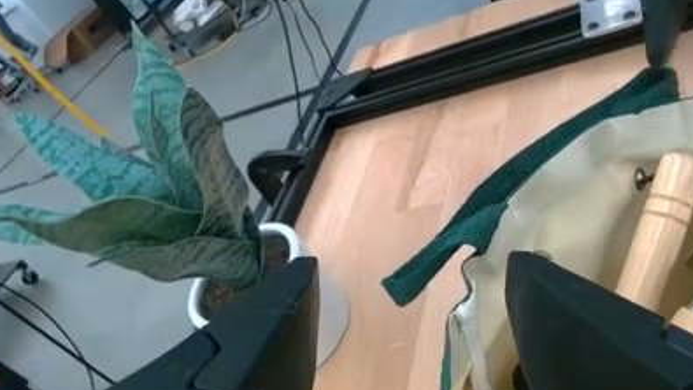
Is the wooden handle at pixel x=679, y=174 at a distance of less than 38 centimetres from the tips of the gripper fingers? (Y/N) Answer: Y
